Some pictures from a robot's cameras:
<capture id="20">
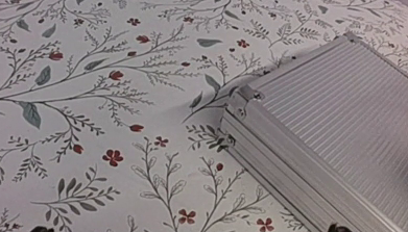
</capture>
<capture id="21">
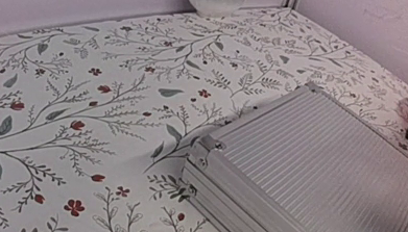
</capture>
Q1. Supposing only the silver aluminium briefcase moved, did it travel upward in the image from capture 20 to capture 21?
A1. no

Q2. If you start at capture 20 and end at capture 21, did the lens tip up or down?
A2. up

